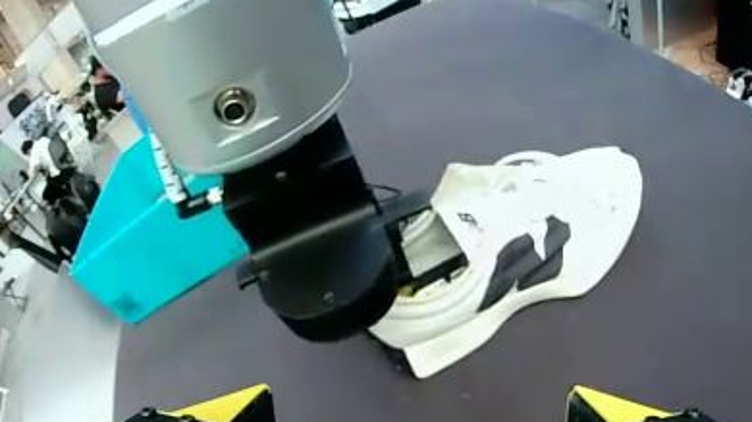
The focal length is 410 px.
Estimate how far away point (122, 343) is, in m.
0.498
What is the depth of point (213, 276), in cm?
52.1
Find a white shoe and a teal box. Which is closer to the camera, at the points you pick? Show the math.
White shoe: at (538, 220), depth ≈ 29.9 cm
Teal box: at (141, 257), depth ≈ 45.4 cm
Comparison: 29.9 < 45.4
Closer: white shoe
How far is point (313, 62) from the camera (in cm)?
13.7
